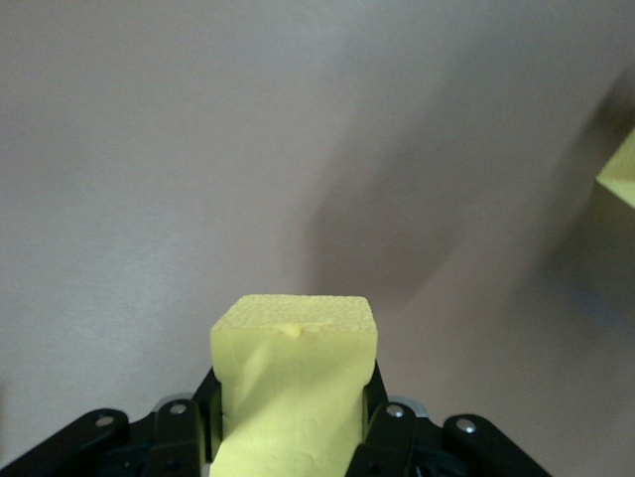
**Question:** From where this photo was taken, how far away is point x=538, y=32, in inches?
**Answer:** 8.9 in

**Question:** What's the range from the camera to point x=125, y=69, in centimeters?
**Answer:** 21.9 cm

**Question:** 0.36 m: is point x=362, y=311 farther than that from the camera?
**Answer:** No

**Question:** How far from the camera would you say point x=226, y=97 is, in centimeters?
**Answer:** 22.6 cm

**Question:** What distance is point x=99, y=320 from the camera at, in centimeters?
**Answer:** 25.1 cm

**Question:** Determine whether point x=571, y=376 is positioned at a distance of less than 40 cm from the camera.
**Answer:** Yes

